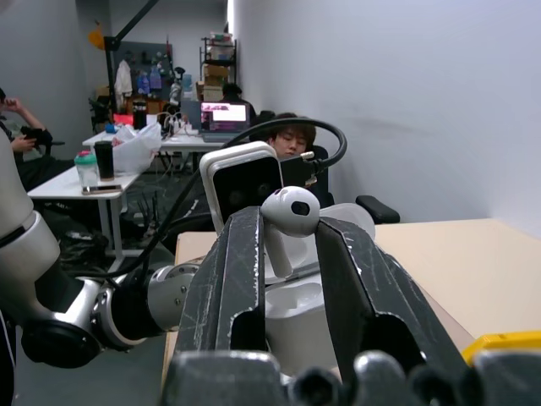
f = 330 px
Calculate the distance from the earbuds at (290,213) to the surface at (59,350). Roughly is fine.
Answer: about 284 mm
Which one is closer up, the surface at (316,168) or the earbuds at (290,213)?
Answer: the earbuds at (290,213)
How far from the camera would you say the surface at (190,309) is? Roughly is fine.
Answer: about 60 mm
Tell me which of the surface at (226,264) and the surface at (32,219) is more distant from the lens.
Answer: the surface at (32,219)
